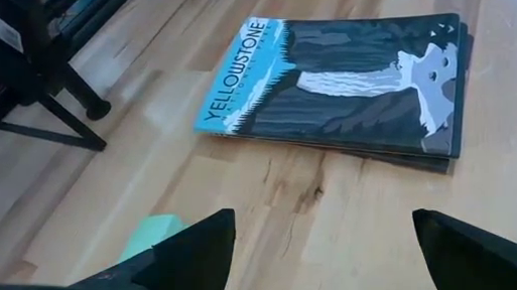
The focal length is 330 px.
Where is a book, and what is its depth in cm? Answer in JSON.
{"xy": [347, 86], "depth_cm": 29.1}
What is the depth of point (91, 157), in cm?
34.1
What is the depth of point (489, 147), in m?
0.242
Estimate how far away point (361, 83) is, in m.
0.289
